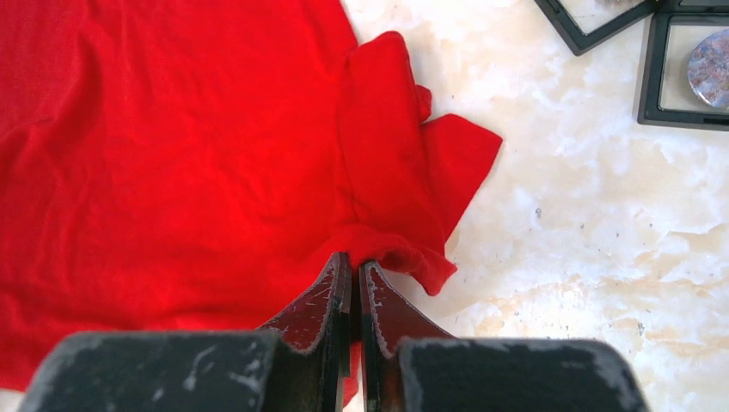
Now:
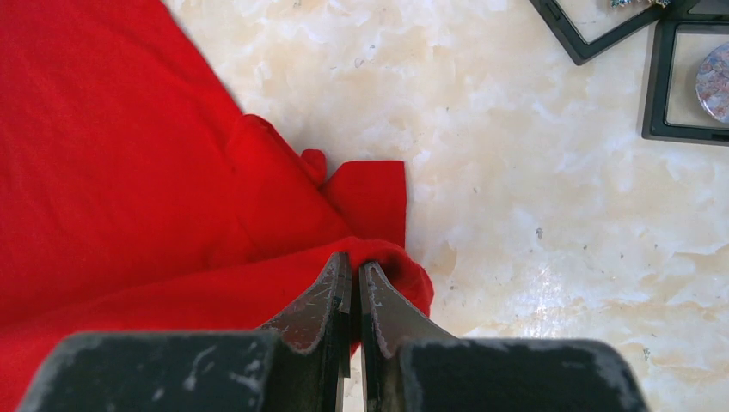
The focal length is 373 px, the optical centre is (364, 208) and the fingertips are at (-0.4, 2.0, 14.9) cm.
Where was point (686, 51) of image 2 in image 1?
[679, 40]
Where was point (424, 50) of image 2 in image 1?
[431, 43]
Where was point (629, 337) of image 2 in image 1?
[624, 313]
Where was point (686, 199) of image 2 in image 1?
[680, 181]
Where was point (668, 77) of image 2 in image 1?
[661, 66]
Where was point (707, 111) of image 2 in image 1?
[699, 96]
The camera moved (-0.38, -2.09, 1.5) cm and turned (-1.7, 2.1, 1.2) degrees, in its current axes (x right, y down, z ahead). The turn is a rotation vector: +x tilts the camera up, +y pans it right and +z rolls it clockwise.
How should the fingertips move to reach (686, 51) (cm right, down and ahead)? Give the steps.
Match in image 1: (679, 40)
Lens distortion: small
With the camera's turn undone = (679, 40) rotated by (1.7, -2.1, -1.2) degrees = (657, 25)
Parallax in x = 657 − 686 = -29 px
Pixels from centre = 657 − 364 = 293 px
Depth = (focal length × move right − pixels from centre × move ahead) ÷ parallax = (373 × (-0.38) − 293 × 1.5) ÷ (-29) = (-141.74 − 439.5) ÷ (-29) = -581.24 ÷ (-29) = 20.0 cm
Right of the camera ≈ 17.5 cm
Down from the camera ≈ -8.6 cm
From the fingertips = (right, down, depth) − fingertips = (17.5, -8.6, 20.0) − (-0.4, 2.0, 14.9) = (17.9, -10.6, 5.1) cm
Between the fingers? no
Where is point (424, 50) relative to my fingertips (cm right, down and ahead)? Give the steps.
Match in image 1: (431, 43)
Lens distortion: small
With the camera's turn undone = (431, 43) rotated by (1.7, -2.1, -1.2) degrees = (414, 29)
Parallax in y = 29 − 50 = -21 px
Pixels from centre = 29 − 208 = -179 px
Depth = (focal length × move down − pixels from centre × move ahead) ÷ parallax = (373 × (-2.09) − (-179) × 1.5) ÷ (-21) = (-779.57 − (-268.5)) ÷ (-21) = -511.07 ÷ (-21) = 24.3 cm
Right of the camera = (x − centre x) × depth ÷ focal length = (424 − 364) × 24.3 ÷ 373 = 3.9 cm
Down from the camera = (y − centre y) × depth ÷ focal length = (50 − 208) × 24.3 ÷ 373 = -10.3 cm
From the fingertips = (right, down, depth) − fingertips = (3.9, -10.3, 24.3) − (-0.4, 2.0, 14.9) = (4.3, -12.3, 9.4) cm
Between the fingers? no
